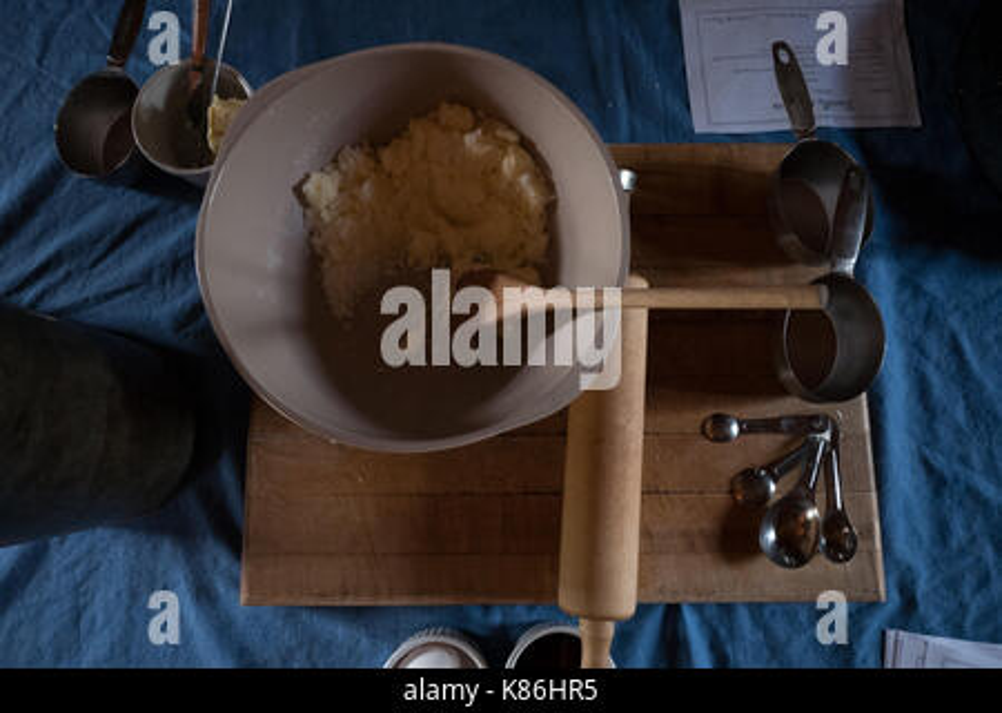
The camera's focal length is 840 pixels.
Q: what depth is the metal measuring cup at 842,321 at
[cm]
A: It's about 64 cm away.
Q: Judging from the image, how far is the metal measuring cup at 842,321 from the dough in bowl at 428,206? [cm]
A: Best guess: 33 cm.
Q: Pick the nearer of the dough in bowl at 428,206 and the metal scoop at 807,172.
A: The dough in bowl sits closer.
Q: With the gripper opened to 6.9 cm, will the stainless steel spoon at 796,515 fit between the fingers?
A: yes
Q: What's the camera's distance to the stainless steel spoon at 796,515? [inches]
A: Estimated at 25 in.
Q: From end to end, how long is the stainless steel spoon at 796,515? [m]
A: 0.10 m end to end.
